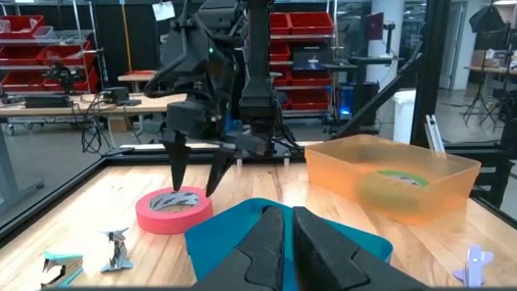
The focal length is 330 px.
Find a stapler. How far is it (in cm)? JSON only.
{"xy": [62, 264], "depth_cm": 40.5}
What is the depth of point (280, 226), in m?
0.089
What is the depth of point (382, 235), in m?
0.465
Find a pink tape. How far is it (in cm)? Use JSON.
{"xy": [159, 223], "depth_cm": 47.0}
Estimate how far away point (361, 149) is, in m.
0.739
